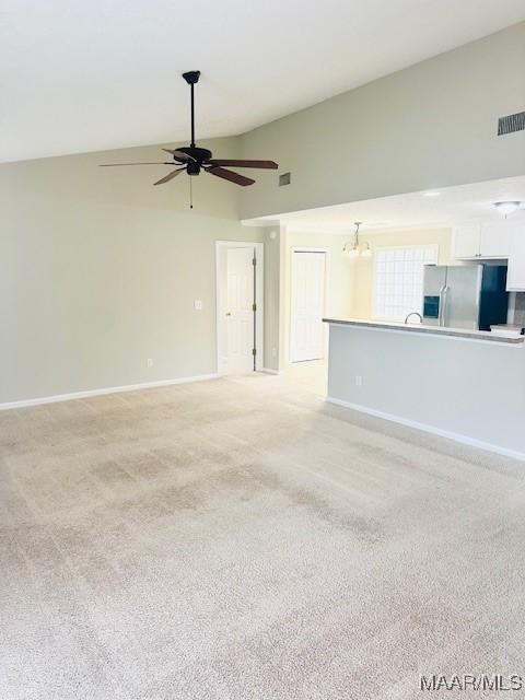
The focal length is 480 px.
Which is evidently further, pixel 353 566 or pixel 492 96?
pixel 492 96

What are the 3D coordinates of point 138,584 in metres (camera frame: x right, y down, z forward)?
(-0.65, 1.23, 2.50)

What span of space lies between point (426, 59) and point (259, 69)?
1.57 metres

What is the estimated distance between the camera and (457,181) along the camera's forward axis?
13.9ft

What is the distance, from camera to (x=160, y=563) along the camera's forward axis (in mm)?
2684

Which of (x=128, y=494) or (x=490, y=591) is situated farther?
(x=128, y=494)

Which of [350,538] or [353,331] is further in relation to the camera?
[353,331]

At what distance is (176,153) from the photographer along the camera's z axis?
12.1ft

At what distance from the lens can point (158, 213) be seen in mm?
6582

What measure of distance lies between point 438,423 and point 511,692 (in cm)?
319

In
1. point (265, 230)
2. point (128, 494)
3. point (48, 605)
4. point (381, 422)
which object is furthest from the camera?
point (265, 230)

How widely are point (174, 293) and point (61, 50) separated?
13.9 feet

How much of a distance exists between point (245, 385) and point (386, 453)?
3.00 metres

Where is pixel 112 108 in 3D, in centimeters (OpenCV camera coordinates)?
(-130, -208, 411)

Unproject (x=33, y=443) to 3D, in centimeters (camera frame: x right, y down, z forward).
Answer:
(-222, 91, 460)

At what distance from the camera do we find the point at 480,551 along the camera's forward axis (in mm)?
2797

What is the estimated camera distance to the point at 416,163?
4.54 m

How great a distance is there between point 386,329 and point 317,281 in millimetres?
3782

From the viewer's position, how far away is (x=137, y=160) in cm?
627

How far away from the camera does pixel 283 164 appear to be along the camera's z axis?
621 cm

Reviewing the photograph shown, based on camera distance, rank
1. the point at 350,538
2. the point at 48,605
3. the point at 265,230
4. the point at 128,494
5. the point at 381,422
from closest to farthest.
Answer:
the point at 48,605 → the point at 350,538 → the point at 128,494 → the point at 381,422 → the point at 265,230

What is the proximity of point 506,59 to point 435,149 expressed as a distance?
0.82 meters

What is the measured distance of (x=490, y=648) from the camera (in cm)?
207
